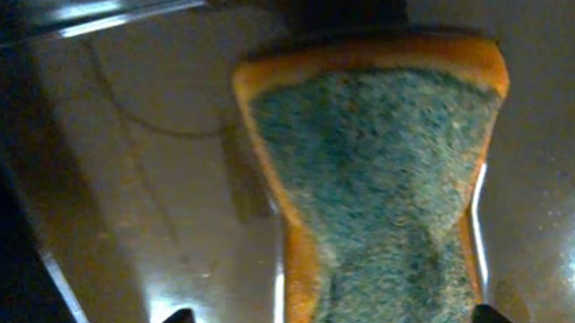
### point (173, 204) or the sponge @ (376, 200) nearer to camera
the sponge @ (376, 200)

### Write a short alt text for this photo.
A two-tone sponge with a narrow waist lies on a shiny, dark brownish surface.

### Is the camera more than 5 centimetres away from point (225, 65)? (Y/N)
Y

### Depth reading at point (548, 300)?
13 centimetres

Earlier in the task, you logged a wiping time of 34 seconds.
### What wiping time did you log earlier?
34 seconds

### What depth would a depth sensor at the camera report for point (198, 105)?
12 centimetres

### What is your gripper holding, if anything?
Nothing that can be seen

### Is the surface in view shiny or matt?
Shiny, with bright reflections

